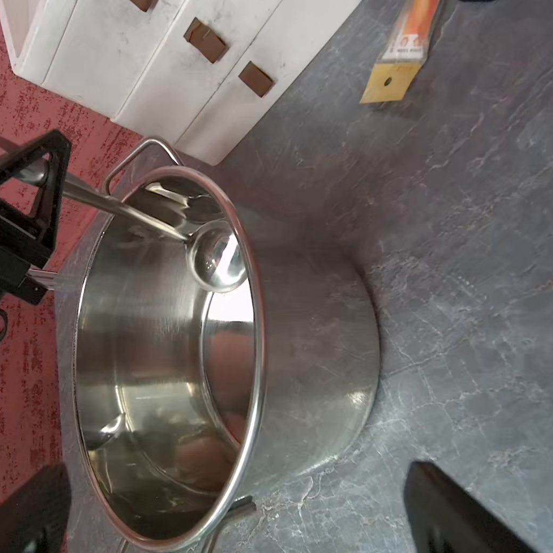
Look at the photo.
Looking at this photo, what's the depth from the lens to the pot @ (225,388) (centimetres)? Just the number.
42.1
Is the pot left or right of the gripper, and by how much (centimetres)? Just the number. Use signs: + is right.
-1.1
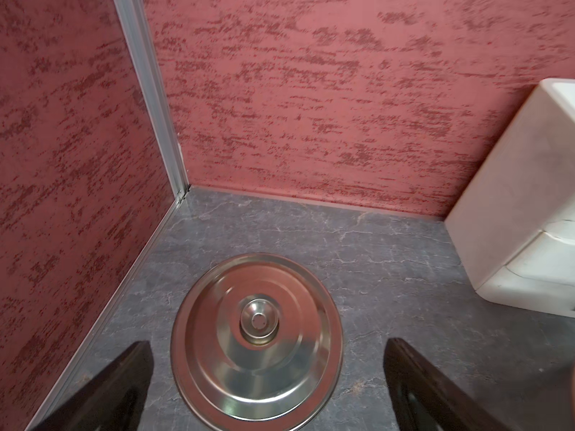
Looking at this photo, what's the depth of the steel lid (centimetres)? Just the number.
36.4
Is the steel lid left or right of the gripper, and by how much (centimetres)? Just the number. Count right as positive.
-1.6
